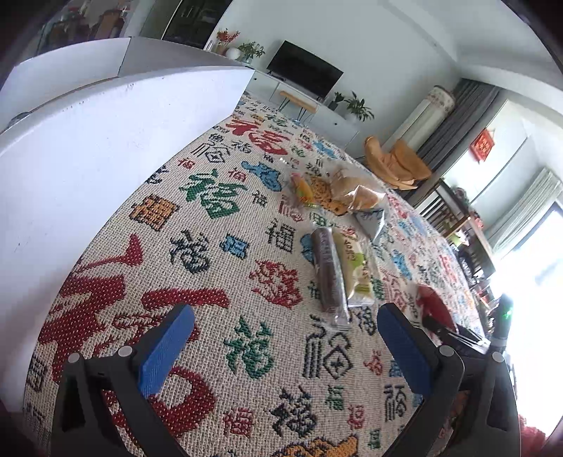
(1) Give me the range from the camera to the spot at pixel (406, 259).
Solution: 35.7 cm
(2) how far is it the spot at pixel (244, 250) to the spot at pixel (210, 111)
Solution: 19.1 cm
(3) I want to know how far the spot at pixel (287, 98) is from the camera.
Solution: 223.5 cm
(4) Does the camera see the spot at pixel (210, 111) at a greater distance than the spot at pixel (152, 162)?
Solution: yes
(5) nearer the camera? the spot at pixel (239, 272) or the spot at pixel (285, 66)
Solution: the spot at pixel (239, 272)
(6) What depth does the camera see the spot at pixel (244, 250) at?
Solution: 17.9 cm
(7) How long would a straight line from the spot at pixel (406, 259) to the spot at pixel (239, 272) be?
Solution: 32.5 cm
